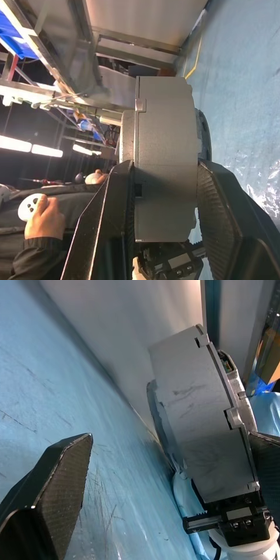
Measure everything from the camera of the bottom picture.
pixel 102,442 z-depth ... 37.4 centimetres
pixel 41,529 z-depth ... 6.2 centimetres
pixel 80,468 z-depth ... 9.3 centimetres
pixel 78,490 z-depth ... 9.0 centimetres
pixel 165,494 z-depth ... 67.5 centimetres
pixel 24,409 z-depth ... 21.0 centimetres
